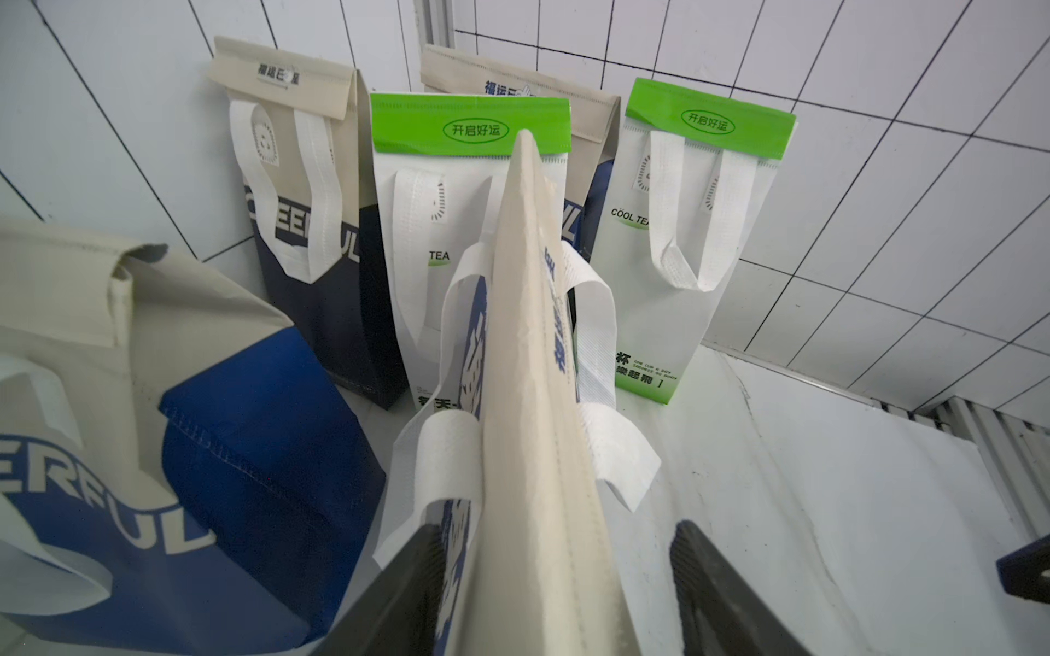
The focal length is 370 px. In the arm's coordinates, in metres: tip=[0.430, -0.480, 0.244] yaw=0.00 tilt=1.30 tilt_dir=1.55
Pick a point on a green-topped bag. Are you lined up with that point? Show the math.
Green-topped bag: pixel (693, 239)
Where the gripper would land if lowered vertically: below the picture
Gap right in the picture ≈ 0.120 m
Gap up in the picture ≈ 0.223 m
Picture right, in the arm's axes = (cos(yaw), sin(yaw)) = (cos(0.00), sin(0.00)) = (1.000, 0.000)
Picture up, in the arm's axes = (-sin(yaw), cos(yaw)) = (0.000, 1.000)
Move = gap right × picture right + gap up × picture up = 0.120 × (1.000, 0.000) + 0.223 × (0.000, 1.000) = (0.120, 0.223) m
Target = tip + move = (0.430, -0.480) + (0.120, 0.223) = (0.550, -0.257) m
Length of the move = √(0.120² + 0.223²) = 0.253 m
Lined up (within 0.02 m)? 0.253 ≥ 0.02, so no
